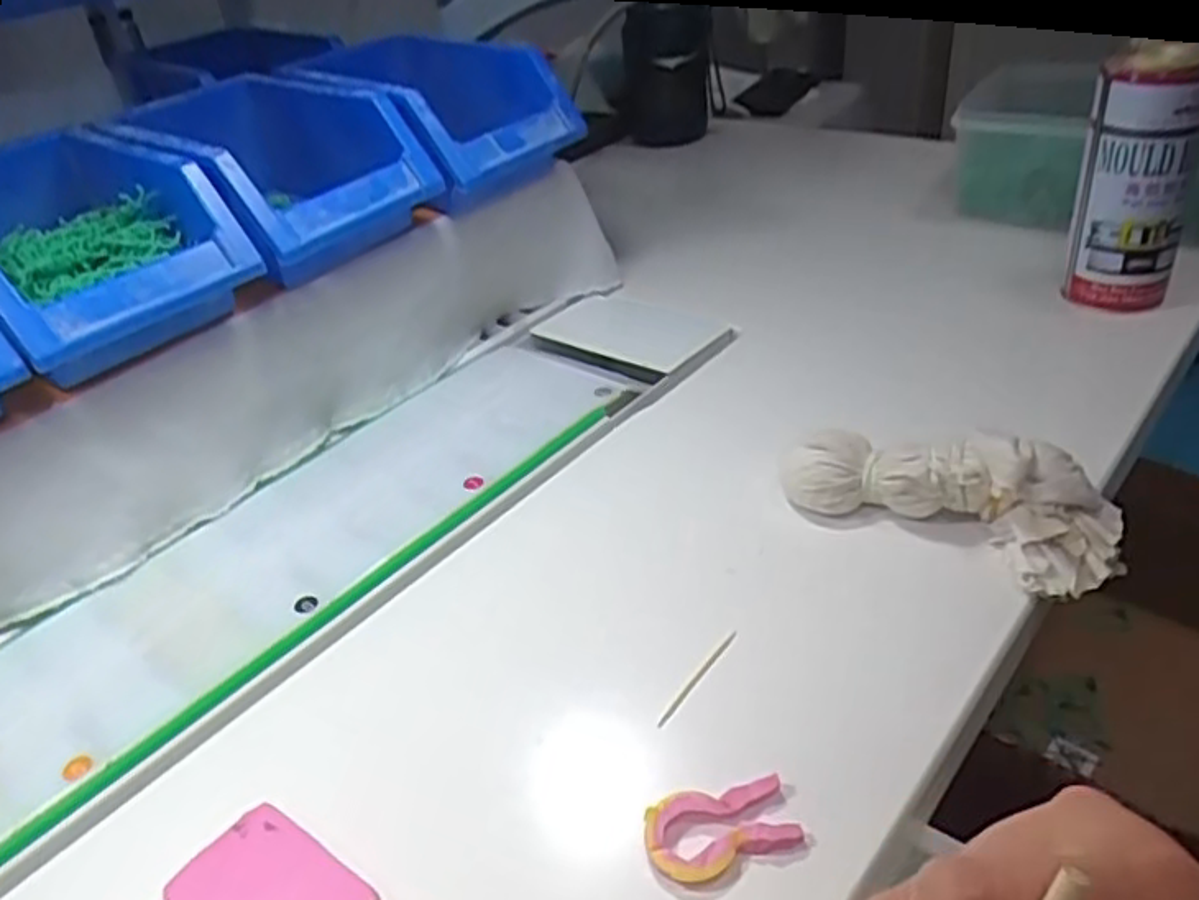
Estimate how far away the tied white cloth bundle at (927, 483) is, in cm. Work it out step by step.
Edge pixels: (793, 448), (1127, 570)
True span ≈ 17.0 cm
Apparent span = √((1127 − 793)² + (570 − 448)²) = 356 px
Focal length ≈ 930 px
Depth = focal length × true span ÷ apparent span = 930 × 17.0 ÷ 356 = 44.4 cm
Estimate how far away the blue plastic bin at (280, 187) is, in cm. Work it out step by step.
Edge pixels: (102, 129), (443, 190)
True span ≈ 21.9 cm
Apparent span = √((443 − 102)² + (190 − 129)²) = 346 px
Depth = focal length × true span ÷ apparent span = 930 × 21.9 ÷ 346 = 58.9 cm
